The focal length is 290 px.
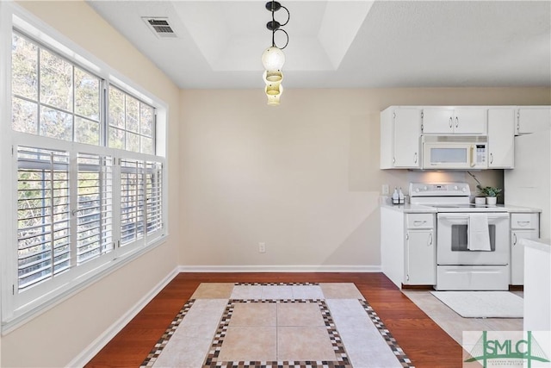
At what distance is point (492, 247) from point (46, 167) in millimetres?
4173

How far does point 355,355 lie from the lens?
6.86 ft

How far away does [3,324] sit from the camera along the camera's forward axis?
1402mm

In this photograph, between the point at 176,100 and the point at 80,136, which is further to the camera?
the point at 176,100

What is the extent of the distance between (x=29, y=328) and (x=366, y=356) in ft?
6.87

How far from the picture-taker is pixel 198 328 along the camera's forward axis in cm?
246

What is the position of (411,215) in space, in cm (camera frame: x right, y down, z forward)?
(153, 36, 328)

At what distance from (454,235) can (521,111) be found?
1.79 m

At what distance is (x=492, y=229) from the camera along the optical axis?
3279mm

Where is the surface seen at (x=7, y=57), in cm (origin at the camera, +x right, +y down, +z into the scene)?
(-132, -62, 143)

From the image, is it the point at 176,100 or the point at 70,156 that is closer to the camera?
the point at 70,156

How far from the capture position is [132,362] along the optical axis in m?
2.03

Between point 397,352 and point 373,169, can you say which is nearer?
point 397,352

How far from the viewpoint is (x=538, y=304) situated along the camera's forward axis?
151 centimetres

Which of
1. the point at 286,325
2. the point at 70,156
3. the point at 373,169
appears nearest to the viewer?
the point at 70,156

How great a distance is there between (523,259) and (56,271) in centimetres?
439

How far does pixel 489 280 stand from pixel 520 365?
1477 millimetres

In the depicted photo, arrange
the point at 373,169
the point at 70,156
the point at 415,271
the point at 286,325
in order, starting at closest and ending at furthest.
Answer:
the point at 70,156
the point at 286,325
the point at 415,271
the point at 373,169

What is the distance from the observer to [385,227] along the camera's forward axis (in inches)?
151

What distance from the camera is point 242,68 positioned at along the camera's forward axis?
3.31 m

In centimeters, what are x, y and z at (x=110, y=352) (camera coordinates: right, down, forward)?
(-122, 125, 215)

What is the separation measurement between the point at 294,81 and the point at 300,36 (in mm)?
565

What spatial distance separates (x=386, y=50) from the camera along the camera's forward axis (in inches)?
110
